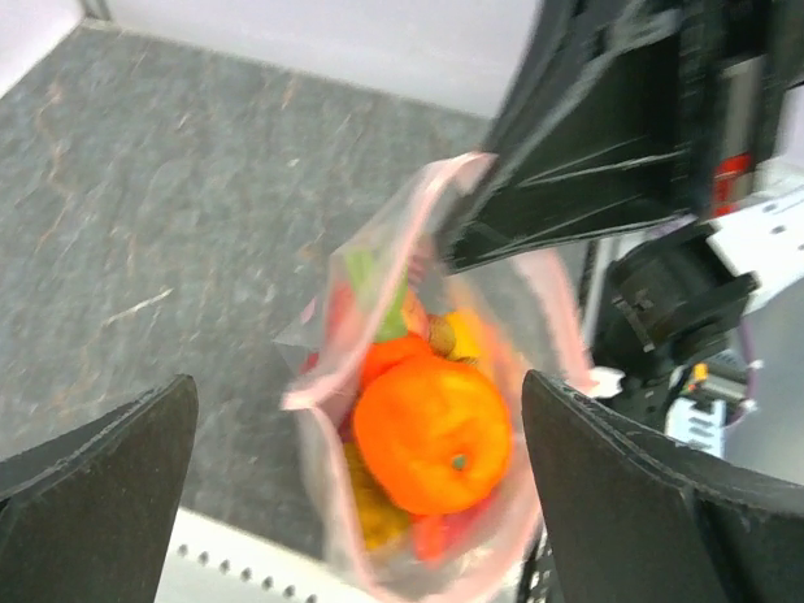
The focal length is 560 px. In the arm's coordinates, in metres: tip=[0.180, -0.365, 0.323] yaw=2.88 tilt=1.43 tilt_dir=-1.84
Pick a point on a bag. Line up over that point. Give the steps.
Bag: at (389, 285)
Spot straight below the gripper: (364, 558)
Offset right in the image ≈ 0.010 m
Offset up in the image ≈ 0.045 m
Image right, in the arm's axes = (cos(yaw), sin(yaw)) = (cos(2.88), sin(2.88)) = (-0.966, 0.259)
Image up, in the arm's axes = (-sin(yaw), cos(yaw)) = (-0.259, -0.966)
Move = offset right · image right + offset up · image up = 0.010 · (-0.966, 0.259) + 0.045 · (-0.259, -0.966) = (-0.021, -0.041) m
Goal = tip + move = (0.180, -0.365) + (-0.021, -0.041) = (0.159, -0.406) m
Length of the move = √((-0.021)² + (-0.041)²) = 0.046 m
Already lined up (within 0.02 m)? 0.046 ≥ 0.02, so no
